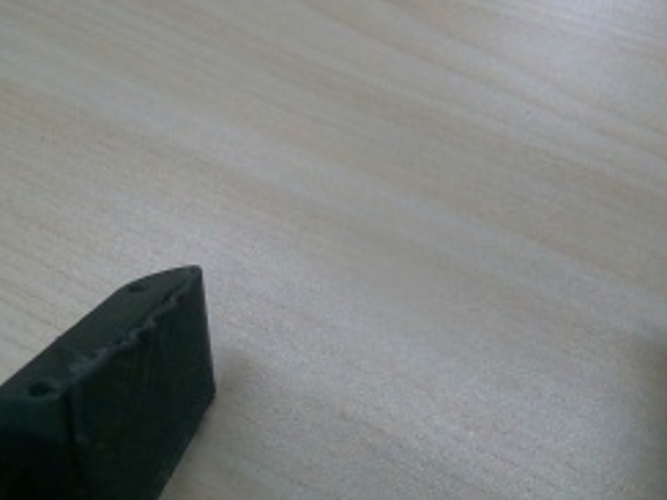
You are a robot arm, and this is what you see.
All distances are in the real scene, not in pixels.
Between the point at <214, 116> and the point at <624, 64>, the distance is 9.4 centimetres.
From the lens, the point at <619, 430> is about 9.4 centimetres away.
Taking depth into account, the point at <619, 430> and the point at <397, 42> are 9.8 centimetres apart.
